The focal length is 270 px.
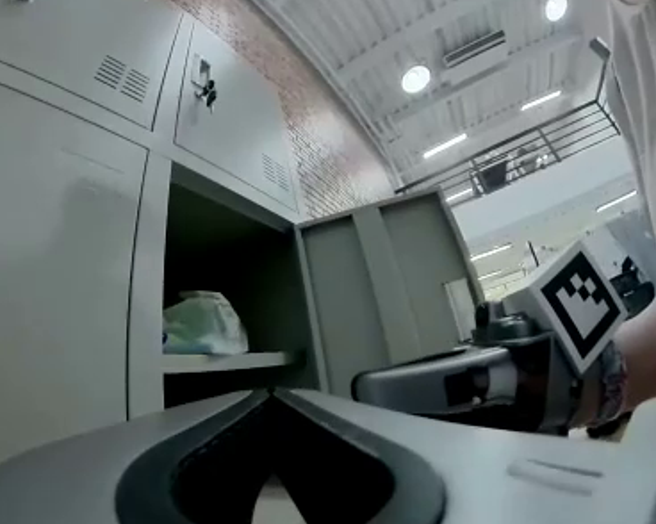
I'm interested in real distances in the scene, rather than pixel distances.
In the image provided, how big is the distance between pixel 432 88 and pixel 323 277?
232.80 inches

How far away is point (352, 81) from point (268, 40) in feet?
7.89

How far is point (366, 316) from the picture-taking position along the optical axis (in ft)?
1.33

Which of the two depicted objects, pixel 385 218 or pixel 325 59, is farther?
pixel 325 59

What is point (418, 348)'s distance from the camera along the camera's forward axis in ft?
1.21

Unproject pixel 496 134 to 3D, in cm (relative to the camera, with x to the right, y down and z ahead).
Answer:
(368.5, -265.8, 525.3)

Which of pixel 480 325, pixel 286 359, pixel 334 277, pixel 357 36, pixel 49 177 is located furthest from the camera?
pixel 357 36

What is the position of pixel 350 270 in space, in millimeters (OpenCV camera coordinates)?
(36, 13, 433)

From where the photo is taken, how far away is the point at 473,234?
172.69 inches

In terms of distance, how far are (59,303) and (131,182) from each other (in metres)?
0.14

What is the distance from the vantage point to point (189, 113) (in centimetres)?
31.7

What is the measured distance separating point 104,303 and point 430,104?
6.12m

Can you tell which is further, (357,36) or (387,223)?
(357,36)

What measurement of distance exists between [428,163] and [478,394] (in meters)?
6.35

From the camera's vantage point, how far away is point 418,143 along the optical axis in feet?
18.48

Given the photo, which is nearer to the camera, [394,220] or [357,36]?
[394,220]

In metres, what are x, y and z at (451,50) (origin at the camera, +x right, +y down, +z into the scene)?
(2.444, -3.793, 4.180)

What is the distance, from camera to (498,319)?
214 mm

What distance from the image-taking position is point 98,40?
20.1 centimetres

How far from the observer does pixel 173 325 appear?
311mm

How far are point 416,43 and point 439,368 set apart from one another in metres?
5.62

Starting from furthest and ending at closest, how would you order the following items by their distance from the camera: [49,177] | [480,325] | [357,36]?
[357,36]
[480,325]
[49,177]

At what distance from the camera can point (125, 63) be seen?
23.3 cm
